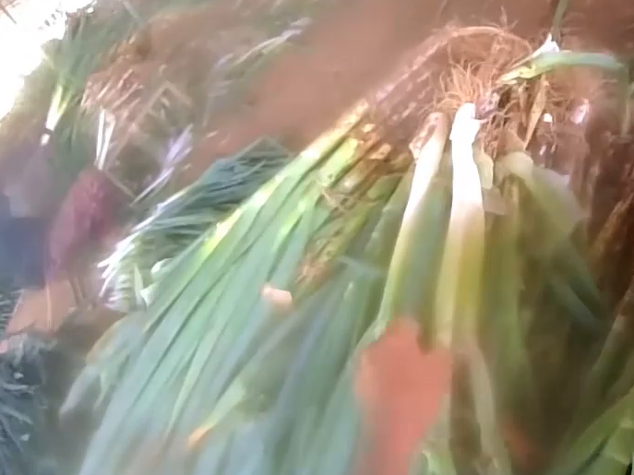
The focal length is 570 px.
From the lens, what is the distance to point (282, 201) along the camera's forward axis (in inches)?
28.32

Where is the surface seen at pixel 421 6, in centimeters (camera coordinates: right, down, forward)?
(32.9, -81.7, 187.9)

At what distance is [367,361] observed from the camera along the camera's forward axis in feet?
1.477

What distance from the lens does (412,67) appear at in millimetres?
785

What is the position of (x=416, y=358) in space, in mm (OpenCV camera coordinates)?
(81, 101, 463)

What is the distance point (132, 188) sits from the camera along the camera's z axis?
2551 mm

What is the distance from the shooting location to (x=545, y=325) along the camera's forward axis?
23.68 inches

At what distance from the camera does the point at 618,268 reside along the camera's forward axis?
589 mm

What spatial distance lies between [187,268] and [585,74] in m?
0.578

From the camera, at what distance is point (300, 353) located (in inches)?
25.80

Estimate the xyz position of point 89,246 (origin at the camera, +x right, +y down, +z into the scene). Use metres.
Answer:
(-0.966, 0.036, 2.246)

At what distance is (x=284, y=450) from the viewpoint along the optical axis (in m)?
0.623

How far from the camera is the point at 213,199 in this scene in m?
1.805
